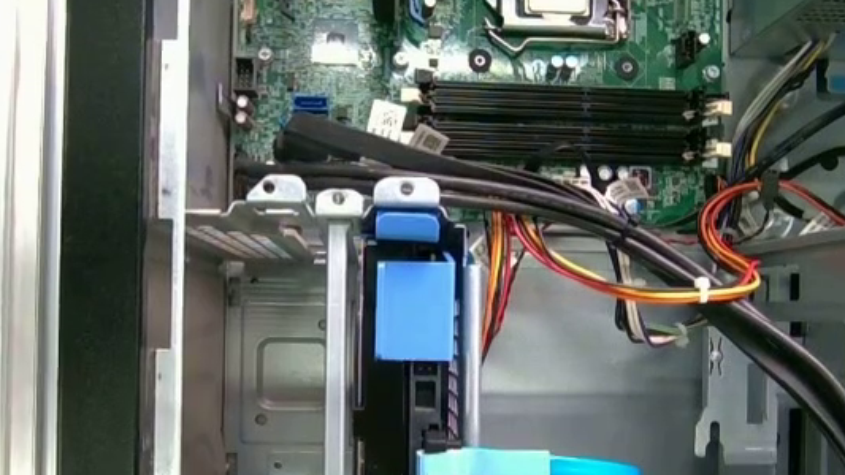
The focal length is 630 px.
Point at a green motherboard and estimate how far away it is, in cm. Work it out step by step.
Pixel: (309, 38)
Opposite edges: (235, 41), (720, 41)
Apparent size = 720 − 235 = 485 px
Actual size ≈ 24.6 cm
Distance = focal length × actual size ÷ apparent size = 630 × 24.6 ÷ 485 = 32.0 cm
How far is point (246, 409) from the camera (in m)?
0.316
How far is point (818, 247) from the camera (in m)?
0.250
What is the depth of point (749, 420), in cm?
27.3
